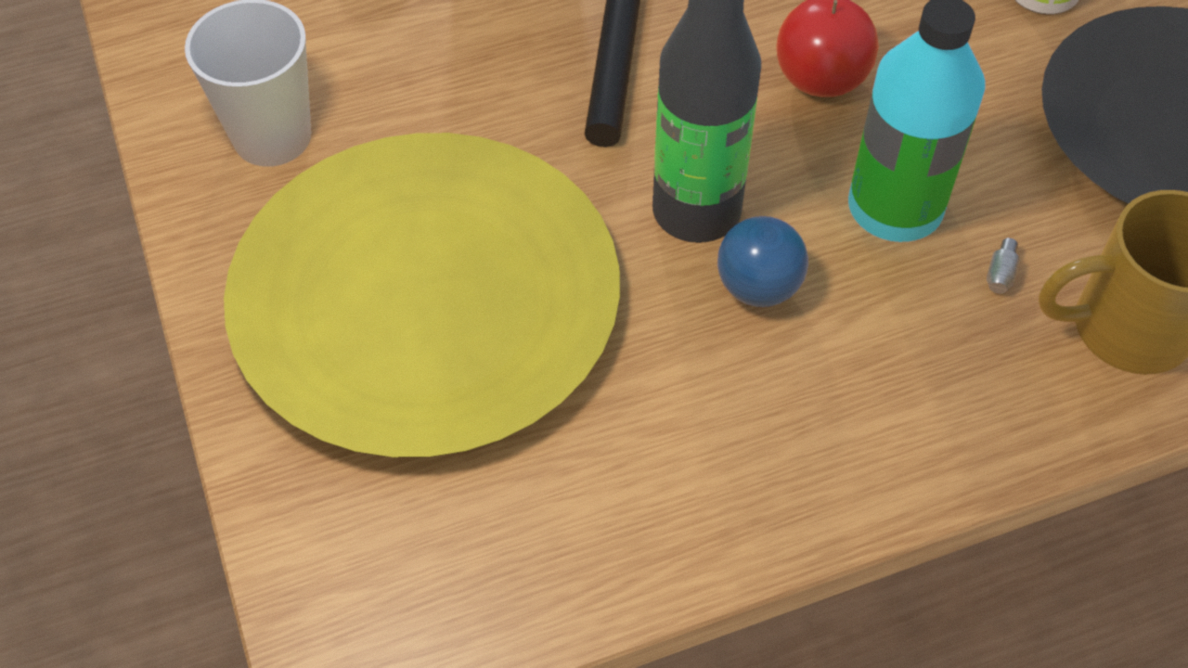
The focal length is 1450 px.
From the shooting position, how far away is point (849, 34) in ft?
3.180

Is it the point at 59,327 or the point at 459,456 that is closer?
the point at 459,456

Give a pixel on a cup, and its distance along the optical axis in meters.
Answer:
(251,54), 0.973 meters

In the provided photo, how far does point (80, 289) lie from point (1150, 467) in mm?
1335

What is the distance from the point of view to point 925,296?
92.6cm

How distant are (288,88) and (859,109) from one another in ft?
1.285

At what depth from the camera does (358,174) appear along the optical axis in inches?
37.85

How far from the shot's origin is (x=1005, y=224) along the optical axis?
3.141 feet

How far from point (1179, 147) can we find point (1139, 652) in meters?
0.727

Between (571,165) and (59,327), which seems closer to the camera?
(571,165)

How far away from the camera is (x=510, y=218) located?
95.2 cm

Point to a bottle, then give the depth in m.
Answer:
(918, 126), 0.857 m

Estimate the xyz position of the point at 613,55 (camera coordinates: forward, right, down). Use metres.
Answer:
(1.007, 0.014, -0.194)

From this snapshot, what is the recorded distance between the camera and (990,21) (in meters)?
1.059

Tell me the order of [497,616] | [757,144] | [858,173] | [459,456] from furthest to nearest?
1. [757,144]
2. [858,173]
3. [459,456]
4. [497,616]

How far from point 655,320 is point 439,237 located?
154 millimetres

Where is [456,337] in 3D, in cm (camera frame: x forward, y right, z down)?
(90.5, -8.6, 0.2)

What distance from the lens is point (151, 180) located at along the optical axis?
97.9cm

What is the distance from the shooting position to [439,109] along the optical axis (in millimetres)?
1014
